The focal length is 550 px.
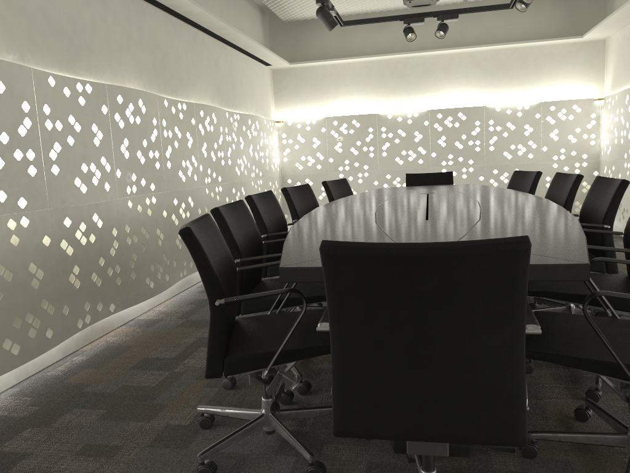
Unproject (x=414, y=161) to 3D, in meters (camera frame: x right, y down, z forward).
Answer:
(1.14, -0.87, 6.27)

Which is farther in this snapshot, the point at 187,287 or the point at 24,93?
the point at 187,287

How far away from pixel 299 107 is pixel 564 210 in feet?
15.5

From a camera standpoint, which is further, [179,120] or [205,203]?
[205,203]

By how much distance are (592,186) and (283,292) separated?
2.13m

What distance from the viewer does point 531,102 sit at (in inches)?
234

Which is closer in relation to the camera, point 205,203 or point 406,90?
point 205,203

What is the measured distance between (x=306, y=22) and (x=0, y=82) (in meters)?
4.70

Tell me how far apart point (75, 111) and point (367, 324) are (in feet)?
7.53

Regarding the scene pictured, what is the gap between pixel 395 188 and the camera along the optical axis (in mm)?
4381

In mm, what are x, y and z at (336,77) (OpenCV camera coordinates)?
(251, -1883, 6460)

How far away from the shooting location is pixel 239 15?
18.0 ft

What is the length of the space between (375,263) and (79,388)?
1.81 metres

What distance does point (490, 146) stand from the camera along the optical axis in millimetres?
6227

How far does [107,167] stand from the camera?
318 cm

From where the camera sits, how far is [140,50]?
11.7 feet

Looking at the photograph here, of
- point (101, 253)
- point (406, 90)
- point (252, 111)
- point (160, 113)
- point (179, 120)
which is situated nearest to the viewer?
point (101, 253)

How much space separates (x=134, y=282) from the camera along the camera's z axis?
331 cm

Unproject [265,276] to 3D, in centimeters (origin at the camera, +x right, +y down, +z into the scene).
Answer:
(-26, 21, 292)

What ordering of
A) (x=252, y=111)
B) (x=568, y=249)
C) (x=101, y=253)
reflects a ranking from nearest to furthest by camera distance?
(x=568, y=249)
(x=101, y=253)
(x=252, y=111)

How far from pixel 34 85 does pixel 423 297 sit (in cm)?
223

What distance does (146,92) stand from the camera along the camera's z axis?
348cm

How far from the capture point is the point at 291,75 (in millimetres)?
6567
